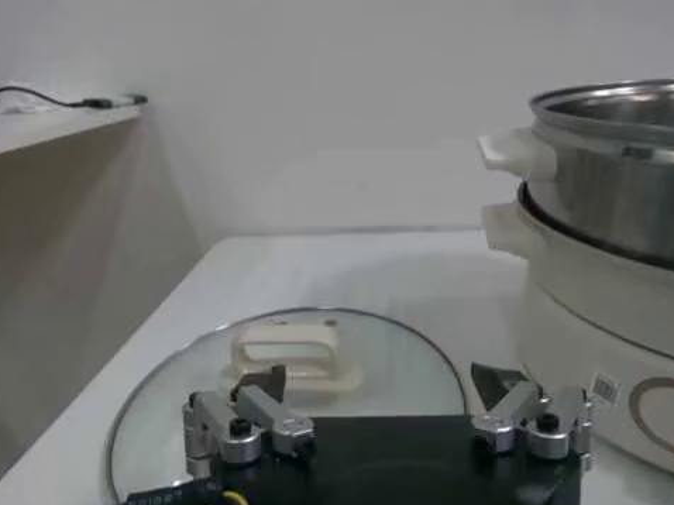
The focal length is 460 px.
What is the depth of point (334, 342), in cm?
35.6
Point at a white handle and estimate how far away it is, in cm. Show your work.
Position in the image: (515, 151)
Edge pixels: (482, 154), (556, 154)
Size in pixels = 556 - 482 = 74 px
Actual size ≈ 4.7 cm
Distance = focal length * actual size / size in pixels = 460 * 4.7 / 74 = 29.2 cm
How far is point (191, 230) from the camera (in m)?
0.747
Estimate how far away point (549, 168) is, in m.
0.303
